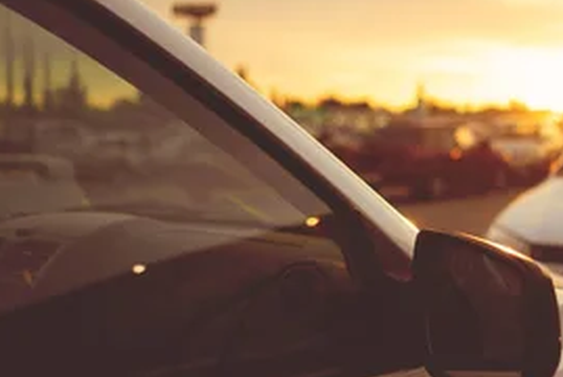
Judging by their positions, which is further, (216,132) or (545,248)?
(545,248)

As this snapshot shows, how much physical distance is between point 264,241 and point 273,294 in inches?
8.4

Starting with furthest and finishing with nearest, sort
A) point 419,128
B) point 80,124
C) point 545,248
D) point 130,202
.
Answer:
point 419,128, point 545,248, point 130,202, point 80,124

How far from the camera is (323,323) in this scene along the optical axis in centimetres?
158

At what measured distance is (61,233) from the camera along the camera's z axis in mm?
1997

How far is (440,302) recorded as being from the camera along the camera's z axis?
59.5 inches

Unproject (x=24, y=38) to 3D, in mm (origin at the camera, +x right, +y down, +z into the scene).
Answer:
(-361, -210, 1486)

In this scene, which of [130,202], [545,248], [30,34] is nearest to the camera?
[30,34]

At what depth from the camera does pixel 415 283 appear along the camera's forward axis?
1.51m

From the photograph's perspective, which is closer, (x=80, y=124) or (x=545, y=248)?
(x=80, y=124)

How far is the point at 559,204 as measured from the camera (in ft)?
17.7

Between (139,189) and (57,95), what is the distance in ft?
4.60

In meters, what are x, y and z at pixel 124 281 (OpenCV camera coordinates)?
(-0.24, 0.15, 1.62)

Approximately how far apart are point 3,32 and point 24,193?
997mm

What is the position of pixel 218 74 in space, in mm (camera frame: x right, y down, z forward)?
(-89, -163, 1492)

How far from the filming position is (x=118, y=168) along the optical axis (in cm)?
292

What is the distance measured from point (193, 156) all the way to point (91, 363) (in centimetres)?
66

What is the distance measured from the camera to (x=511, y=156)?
28.6 m

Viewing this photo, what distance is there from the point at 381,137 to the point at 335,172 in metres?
19.9

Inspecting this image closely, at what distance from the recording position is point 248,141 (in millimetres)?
1534

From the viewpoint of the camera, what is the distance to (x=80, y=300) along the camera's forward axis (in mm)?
1524

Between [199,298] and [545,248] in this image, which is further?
[545,248]

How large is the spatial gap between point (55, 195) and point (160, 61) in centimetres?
114
